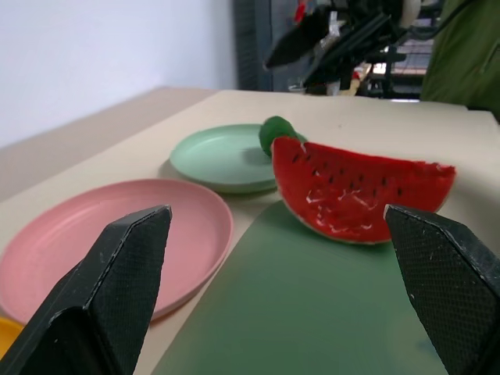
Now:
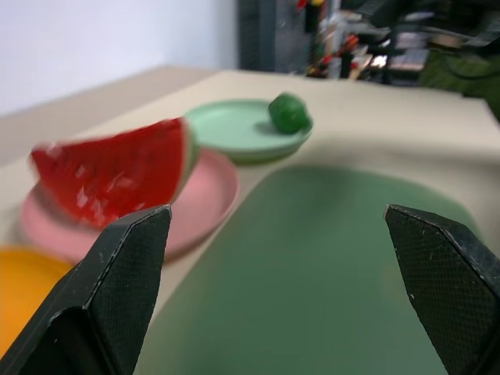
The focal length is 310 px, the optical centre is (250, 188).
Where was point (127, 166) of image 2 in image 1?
moved
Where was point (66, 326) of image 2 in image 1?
on the gripper
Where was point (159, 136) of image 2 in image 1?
moved
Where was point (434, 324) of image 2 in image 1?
on the gripper
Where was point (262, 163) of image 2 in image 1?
[257, 195]
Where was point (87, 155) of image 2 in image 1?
moved
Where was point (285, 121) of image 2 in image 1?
hidden
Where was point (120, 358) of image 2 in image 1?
on the gripper
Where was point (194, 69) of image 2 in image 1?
[191, 91]
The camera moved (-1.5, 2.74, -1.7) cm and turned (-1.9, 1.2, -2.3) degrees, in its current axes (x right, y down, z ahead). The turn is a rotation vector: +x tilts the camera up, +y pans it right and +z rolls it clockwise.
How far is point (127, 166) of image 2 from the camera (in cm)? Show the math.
In image 1: it moved, so can't triangulate
Depth ≈ 26.8 cm
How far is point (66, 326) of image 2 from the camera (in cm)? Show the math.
In image 1: it moves with the camera, so can't triangulate
Depth ≈ 5.5 cm
